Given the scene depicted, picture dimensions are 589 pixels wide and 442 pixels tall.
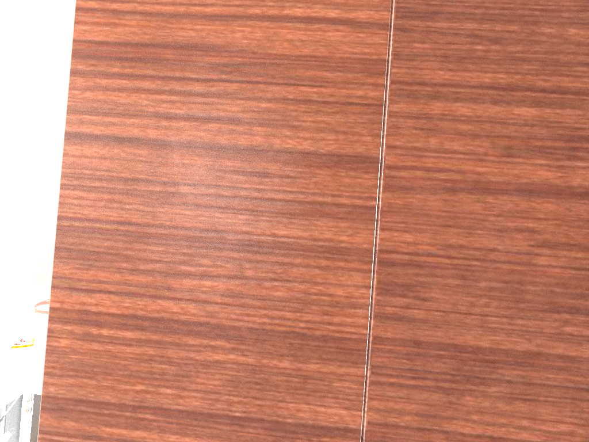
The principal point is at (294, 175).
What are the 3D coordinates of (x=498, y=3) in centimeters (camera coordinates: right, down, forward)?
(30, -26, 75)

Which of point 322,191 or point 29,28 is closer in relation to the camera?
point 322,191

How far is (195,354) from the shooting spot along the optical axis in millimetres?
774

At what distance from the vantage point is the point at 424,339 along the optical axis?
2.45ft

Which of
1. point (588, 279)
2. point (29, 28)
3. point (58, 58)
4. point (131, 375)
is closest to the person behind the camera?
point (588, 279)

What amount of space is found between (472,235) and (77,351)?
2.06ft

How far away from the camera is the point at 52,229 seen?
16.3ft

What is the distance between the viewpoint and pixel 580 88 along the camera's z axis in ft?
2.43

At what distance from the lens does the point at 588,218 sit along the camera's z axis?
0.73 metres

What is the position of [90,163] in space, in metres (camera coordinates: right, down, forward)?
(-0.32, -0.02, 0.80)

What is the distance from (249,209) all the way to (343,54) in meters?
0.28

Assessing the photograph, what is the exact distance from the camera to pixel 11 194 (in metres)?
5.04

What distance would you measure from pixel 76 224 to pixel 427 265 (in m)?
0.54

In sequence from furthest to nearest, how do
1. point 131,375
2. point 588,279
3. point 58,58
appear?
point 58,58, point 131,375, point 588,279

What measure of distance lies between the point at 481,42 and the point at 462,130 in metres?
0.13

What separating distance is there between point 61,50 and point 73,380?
419cm

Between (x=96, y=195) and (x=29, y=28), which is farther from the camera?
(x=29, y=28)

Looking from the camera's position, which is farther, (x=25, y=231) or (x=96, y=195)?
(x=25, y=231)

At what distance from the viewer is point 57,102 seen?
503 centimetres

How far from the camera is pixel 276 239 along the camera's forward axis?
0.77 meters

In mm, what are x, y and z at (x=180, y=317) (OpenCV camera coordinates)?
(-175, 218, 777)

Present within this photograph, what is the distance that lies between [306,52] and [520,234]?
16.4 inches

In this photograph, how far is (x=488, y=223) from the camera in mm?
743
